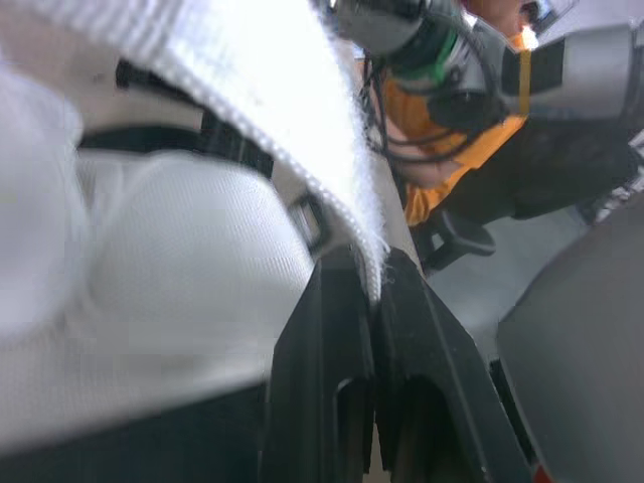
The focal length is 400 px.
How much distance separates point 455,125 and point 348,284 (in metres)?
0.300

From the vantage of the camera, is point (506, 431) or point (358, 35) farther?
point (358, 35)

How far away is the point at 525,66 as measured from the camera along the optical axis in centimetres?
29.5

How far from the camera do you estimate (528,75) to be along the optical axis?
0.294m

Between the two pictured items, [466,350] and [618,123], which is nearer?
[466,350]

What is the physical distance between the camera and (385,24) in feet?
0.830

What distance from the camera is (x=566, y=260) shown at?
317mm

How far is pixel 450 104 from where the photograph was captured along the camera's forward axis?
31.6 cm

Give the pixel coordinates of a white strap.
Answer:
(252, 91)

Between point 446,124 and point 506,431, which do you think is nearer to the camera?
point 506,431

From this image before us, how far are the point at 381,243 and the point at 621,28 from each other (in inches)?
12.69

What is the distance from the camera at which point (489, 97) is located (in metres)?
0.301

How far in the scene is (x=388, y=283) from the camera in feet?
0.230

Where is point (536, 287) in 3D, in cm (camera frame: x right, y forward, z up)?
(17.4, 32.8, -4.1)

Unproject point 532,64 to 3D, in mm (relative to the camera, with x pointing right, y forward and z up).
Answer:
(153, 293, 128)

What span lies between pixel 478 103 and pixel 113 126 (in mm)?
254

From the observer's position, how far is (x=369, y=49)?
0.903 feet

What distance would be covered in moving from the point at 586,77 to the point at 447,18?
114mm
